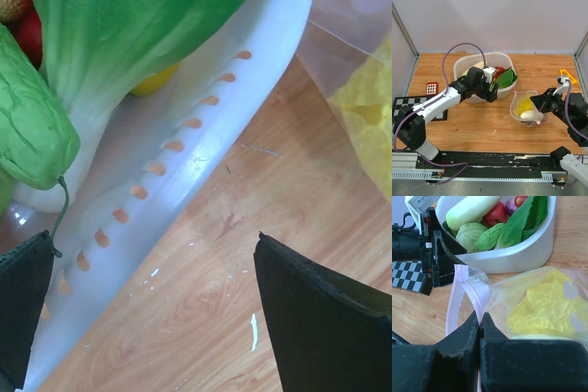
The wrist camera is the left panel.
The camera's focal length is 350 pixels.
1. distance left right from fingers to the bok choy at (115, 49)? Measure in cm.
left by 1.8 centimetres
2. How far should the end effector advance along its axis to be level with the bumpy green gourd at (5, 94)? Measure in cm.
4.3 centimetres
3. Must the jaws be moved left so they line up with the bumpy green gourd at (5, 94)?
yes
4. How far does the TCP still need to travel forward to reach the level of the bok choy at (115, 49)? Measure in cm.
7.5 centimetres
